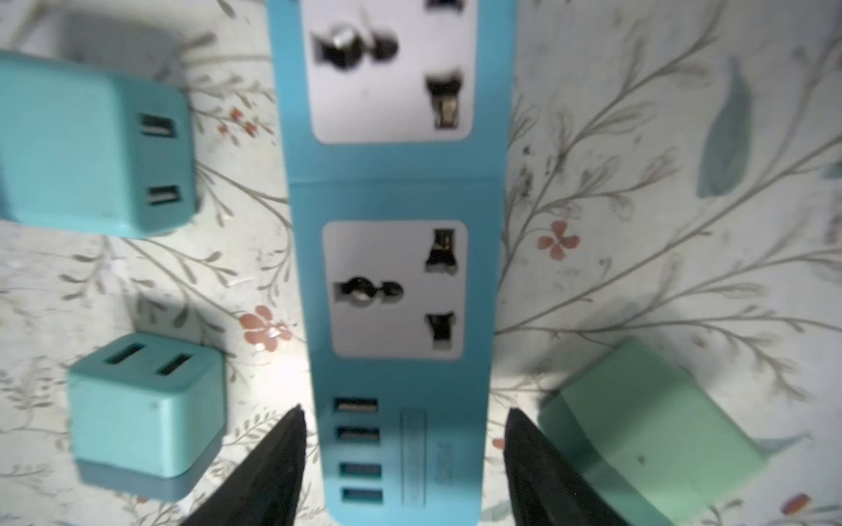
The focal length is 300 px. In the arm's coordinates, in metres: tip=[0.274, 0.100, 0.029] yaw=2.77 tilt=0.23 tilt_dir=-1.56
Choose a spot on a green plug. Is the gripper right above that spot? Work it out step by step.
Green plug: at (651, 437)
Spot straight below the gripper: (402, 424)
Offset right in the picture ≈ 0.071 m
Offset up in the picture ≈ 0.006 m (as if seen from straight overhead; perspective puts the point's pixel below the landing spot)
Picture right, in the arm's axes = (cos(yaw), sin(yaw)) = (cos(2.77), sin(2.77)) = (-0.932, 0.363)
Picture up, in the arm's axes = (-sin(yaw), cos(yaw)) = (-0.363, -0.932)
Move = offset right × picture right + offset up × picture up = 0.071 × (-0.932, 0.363) + 0.006 × (-0.363, -0.932) = (-0.068, 0.020) m
New position = tip + move = (0.274, 0.100) + (-0.068, 0.020) = (0.206, 0.120) m
Length of the move = √((-0.068)² + 0.020²) = 0.071 m
Lined up (within 0.02 m)? 0.071 ≥ 0.02, so no
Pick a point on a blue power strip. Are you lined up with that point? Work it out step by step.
Blue power strip: at (391, 273)
Spot straight below the gripper: (402, 424)
Offset right in the picture ≈ -0.002 m
Offset up in the picture ≈ 0.051 m
Picture right, in the arm's axes = (cos(yaw), sin(yaw)) = (cos(2.77), sin(2.77)) = (-0.932, 0.363)
Picture up, in the arm's axes = (-sin(yaw), cos(yaw)) = (-0.363, -0.932)
Move = offset right × picture right + offset up × picture up = -0.002 × (-0.932, 0.363) + 0.051 × (-0.363, -0.932) = (-0.017, -0.048) m
New position = tip + move = (0.274, 0.100) + (-0.017, -0.048) = (0.257, 0.052) m
Length of the move = √((-0.017)² + (-0.048)²) = 0.051 m
Lined up (within 0.02 m)? 0.051 ≥ 0.02, so no
